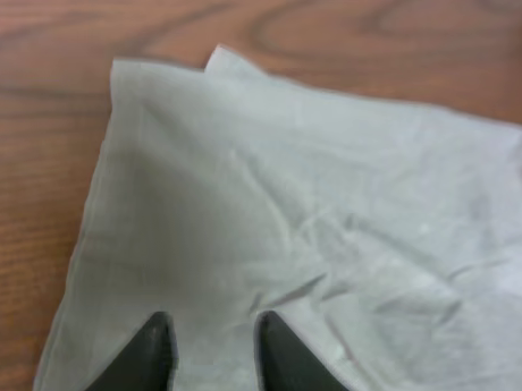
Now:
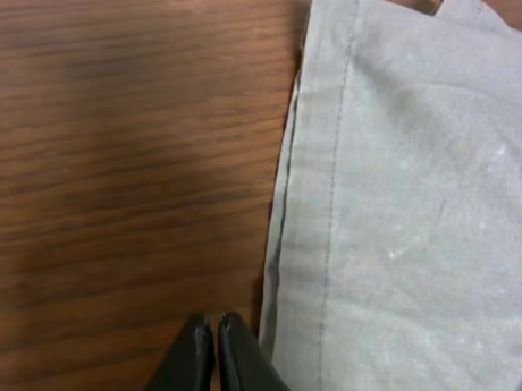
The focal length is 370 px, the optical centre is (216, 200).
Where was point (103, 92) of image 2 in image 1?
[136, 184]
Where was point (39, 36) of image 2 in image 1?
[93, 146]
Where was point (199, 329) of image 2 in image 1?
on the gripper
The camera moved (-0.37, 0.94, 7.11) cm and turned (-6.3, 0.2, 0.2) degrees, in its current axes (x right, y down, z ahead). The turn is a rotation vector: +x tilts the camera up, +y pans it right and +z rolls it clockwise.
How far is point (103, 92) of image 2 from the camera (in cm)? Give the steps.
In image 1: (136, 184)
Lens distortion: small
Corrected for the turn = (136, 184) rotated by (6.3, -0.2, -0.2) degrees = (134, 143)
Disparity in y = 143 − 92 = 51 px
Pixels from centre = 143 − 200 = -57 px
Depth = (focal length × move down − pixels from centre × move ahead) / disparity = (370 × 0.94 − (-57) × 7.11) / 51 = (347.8 − (-405.27)) / 51 = 753.07 / 51 = 14.8 cm
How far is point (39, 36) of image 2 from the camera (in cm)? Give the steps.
In image 1: (93, 146)
Lens distortion: small
Corrected for the turn = (93, 146) rotated by (6.3, -0.2, -0.2) degrees = (89, 104)
Disparity in y = 104 − 36 = 68 px
Pixels from centre = 104 − 200 = -96 px
Depth = (focal length × move down − pixels from centre × move ahead) / disparity = (370 × 0.94 − (-96) × 7.11) / 68 = (347.8 − (-682.56)) / 68 = 1030.36 / 68 = 15.2 cm
